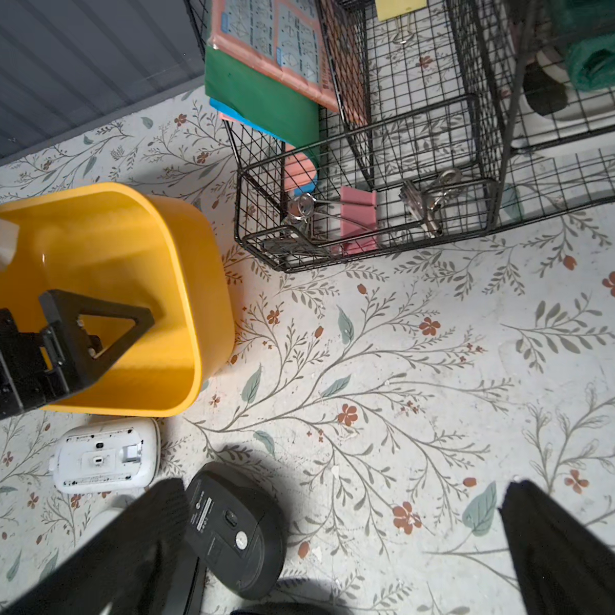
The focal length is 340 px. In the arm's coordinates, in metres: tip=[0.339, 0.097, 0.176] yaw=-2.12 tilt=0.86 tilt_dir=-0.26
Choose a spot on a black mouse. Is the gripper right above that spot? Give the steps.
Black mouse: pixel (239, 526)
Where the gripper would land: (423, 459)
Offset right in the picture ≈ -0.127 m
Offset up in the picture ≈ -0.041 m
Picture right, in the arm's axes = (cos(yaw), sin(yaw)) = (cos(-2.12), sin(-2.12)) = (-0.522, -0.853)
Picture up, in the arm's axes = (-sin(yaw), cos(yaw)) = (0.853, -0.522)
Move = offset right * picture right + offset up * picture up = -0.127 * (-0.522, -0.853) + (-0.041) * (0.853, -0.522) = (0.031, 0.130) m
New position = tip + move = (0.339, 0.097) + (0.031, 0.130) = (0.370, 0.227) m
Length of the move = sqrt(0.031^2 + 0.130^2) = 0.134 m
Lined up (within 0.02 m)? 0.134 >= 0.02, so no
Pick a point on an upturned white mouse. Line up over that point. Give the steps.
Upturned white mouse: pixel (105, 455)
Where the gripper would land: (423, 459)
Offset right in the picture ≈ -0.270 m
Offset up in the picture ≈ -0.003 m
Picture right, in the arm's axes = (cos(yaw), sin(yaw)) = (cos(-2.12), sin(-2.12)) = (-0.522, -0.853)
Picture up, in the arm's axes = (-sin(yaw), cos(yaw)) = (0.853, -0.522)
Move = offset right * picture right + offset up * picture up = -0.270 * (-0.522, -0.853) + (-0.003) * (0.853, -0.522) = (0.138, 0.232) m
New position = tip + move = (0.339, 0.097) + (0.138, 0.232) = (0.477, 0.329) m
Length of the move = sqrt(0.138^2 + 0.232^2) = 0.270 m
Lined up before the move (within 0.02 m)? 0.270 >= 0.02, so no
